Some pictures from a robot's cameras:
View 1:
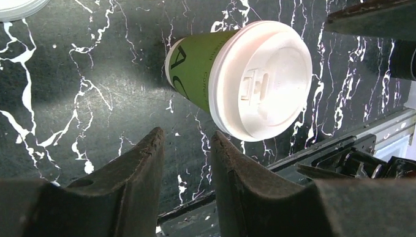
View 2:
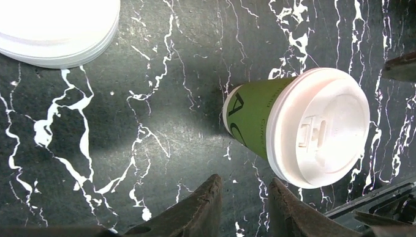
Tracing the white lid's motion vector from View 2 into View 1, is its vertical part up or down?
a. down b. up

b. up

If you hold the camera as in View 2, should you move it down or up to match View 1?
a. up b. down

b. down

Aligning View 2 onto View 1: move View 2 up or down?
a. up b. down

a. up

